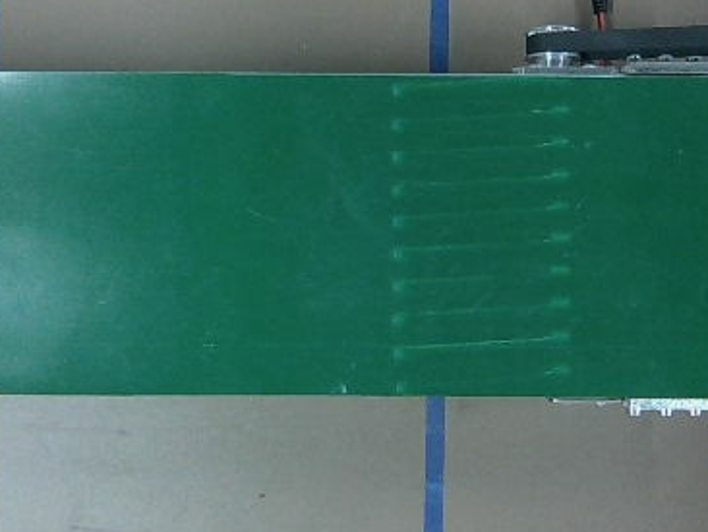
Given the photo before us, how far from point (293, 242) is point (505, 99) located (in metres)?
0.118

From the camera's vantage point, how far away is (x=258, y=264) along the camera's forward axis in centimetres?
41.3

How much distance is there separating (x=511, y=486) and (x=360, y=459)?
0.268 feet

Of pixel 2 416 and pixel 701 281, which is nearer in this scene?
pixel 701 281

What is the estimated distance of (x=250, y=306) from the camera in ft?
1.357

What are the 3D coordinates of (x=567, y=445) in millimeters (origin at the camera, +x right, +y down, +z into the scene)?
(114, 96, 480)

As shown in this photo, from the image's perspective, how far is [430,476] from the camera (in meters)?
0.481

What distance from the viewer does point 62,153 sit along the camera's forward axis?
0.412 metres

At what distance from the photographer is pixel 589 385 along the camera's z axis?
1.349ft

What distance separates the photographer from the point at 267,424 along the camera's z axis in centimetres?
48.0

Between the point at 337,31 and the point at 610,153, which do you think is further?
the point at 337,31

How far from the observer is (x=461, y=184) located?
1.346 feet

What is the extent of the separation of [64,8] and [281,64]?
0.119 meters

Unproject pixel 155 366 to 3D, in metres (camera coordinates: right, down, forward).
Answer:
(-0.091, 0.046, 0.415)

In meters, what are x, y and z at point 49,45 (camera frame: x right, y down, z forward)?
(-0.162, -0.117, 0.472)

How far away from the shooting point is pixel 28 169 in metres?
0.412

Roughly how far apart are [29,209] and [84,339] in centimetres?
6.5

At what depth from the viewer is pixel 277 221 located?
16.23 inches

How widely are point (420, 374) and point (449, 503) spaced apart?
0.105 m

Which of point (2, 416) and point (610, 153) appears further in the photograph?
point (2, 416)

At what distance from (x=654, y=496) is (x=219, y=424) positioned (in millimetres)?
235
